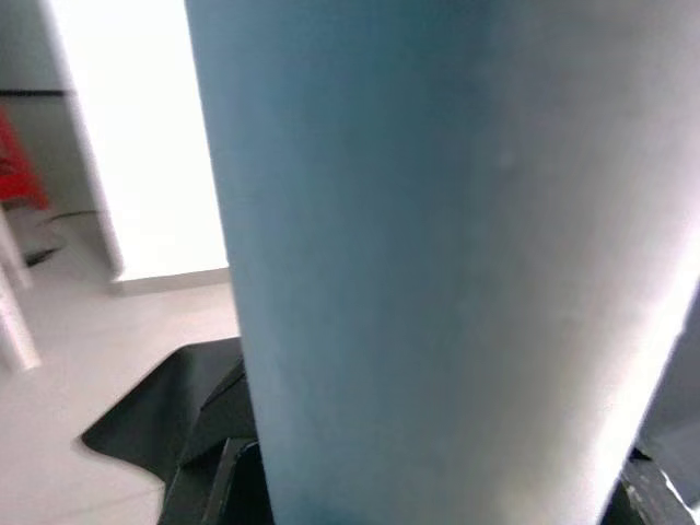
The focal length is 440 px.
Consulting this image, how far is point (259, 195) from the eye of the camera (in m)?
0.047

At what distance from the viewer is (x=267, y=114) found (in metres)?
0.042

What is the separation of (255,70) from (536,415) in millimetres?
47

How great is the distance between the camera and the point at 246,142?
45 millimetres

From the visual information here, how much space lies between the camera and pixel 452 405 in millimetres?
49

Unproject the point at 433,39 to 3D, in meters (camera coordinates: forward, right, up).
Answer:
(0.036, 0.007, 0.018)

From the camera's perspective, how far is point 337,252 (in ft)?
0.147

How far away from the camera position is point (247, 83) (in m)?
0.043

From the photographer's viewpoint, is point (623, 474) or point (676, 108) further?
point (623, 474)

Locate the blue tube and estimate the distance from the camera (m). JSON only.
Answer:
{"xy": [438, 241], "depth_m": 0.042}

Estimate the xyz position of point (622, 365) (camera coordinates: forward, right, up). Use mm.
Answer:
(49, 30, -12)

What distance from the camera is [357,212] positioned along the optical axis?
4.3 centimetres

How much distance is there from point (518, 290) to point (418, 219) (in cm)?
1.2

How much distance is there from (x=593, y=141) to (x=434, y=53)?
1.6cm

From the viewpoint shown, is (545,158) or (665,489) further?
(665,489)

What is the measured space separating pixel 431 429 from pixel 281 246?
2.7cm

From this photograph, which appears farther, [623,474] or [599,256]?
[623,474]

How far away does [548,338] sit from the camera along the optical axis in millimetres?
45
